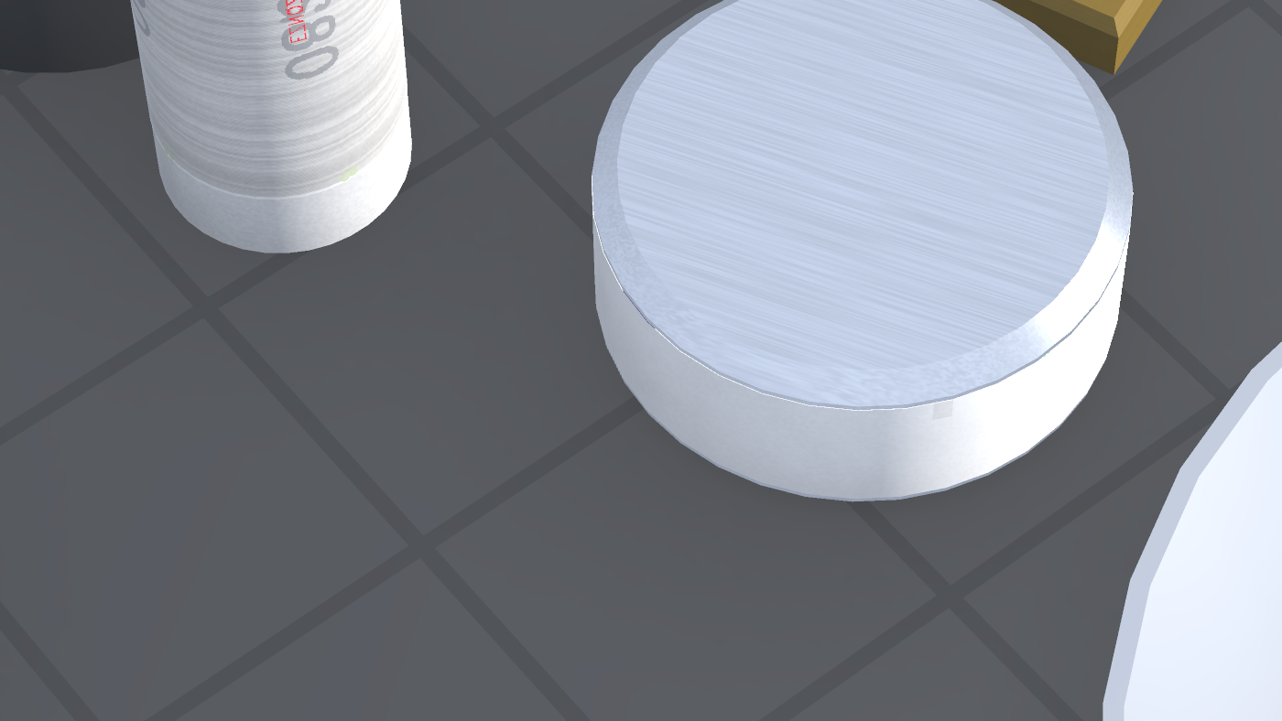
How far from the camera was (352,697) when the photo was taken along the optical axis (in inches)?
26.87

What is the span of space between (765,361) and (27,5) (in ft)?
0.484

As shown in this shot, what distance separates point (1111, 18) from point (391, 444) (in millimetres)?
140

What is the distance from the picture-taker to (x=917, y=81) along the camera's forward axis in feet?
2.310

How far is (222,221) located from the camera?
72.6 centimetres

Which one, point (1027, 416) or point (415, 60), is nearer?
point (1027, 416)

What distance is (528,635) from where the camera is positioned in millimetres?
688

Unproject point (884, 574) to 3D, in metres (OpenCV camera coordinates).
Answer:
(0.038, 0.033, 0.694)

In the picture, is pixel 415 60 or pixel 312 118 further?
pixel 415 60

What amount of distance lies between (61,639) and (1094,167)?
17.7 centimetres

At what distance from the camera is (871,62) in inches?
27.81

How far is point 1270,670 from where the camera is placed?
2.187 ft

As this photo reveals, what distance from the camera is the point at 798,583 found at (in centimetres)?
69.3

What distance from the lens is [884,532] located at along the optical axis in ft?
2.291

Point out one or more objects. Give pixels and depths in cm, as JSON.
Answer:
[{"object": "can", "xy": [860, 240], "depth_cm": 68.7}]

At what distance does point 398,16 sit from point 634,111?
0.135ft

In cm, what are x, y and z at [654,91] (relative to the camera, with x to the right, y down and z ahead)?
(0.2, -4.3, 70.4)
